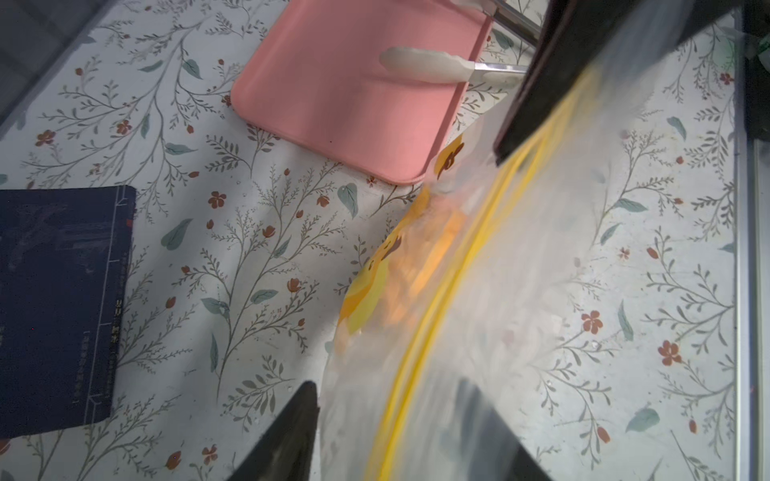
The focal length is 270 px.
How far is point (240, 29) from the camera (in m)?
0.31
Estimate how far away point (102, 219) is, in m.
0.24
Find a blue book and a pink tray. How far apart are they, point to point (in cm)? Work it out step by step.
Blue book: at (65, 231), depth ≈ 23.0 cm
Pink tray: at (314, 89), depth ≈ 28.5 cm
Offset across the image ≈ 24.5 cm
Depth offset = 28.5 − 23.0 = 5.5 cm
Total distance = √(offset across the image² + depth offset²) = √(24.5² + 5.5²) = 25.1 cm
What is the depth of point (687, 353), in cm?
22.1
